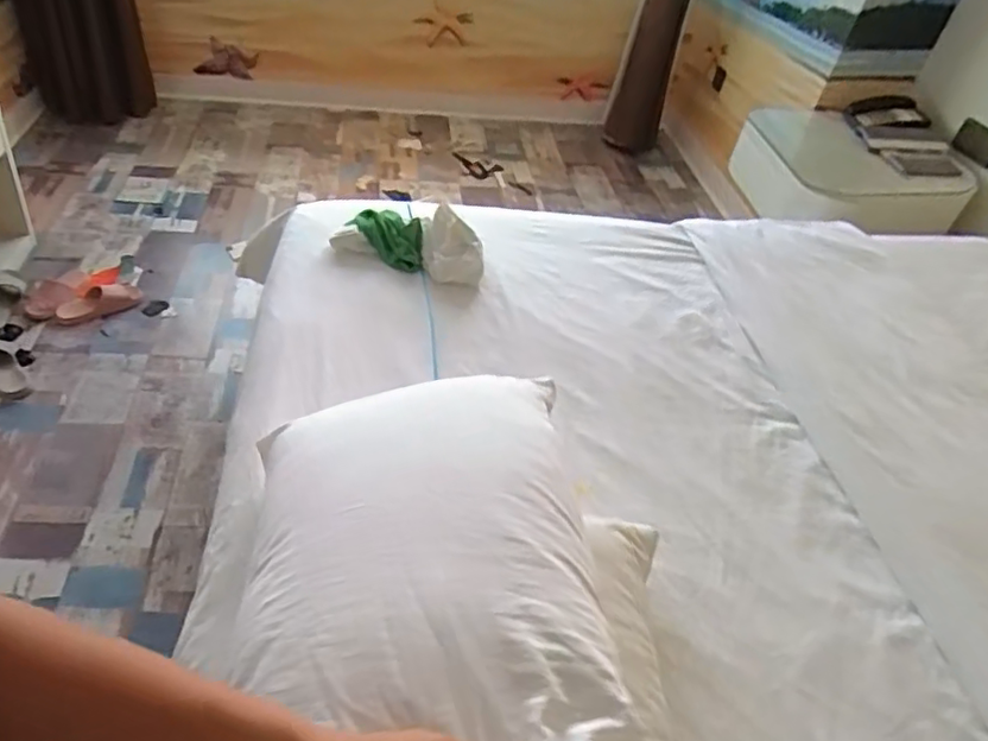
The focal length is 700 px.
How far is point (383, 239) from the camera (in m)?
1.505
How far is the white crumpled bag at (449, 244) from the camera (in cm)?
150.1
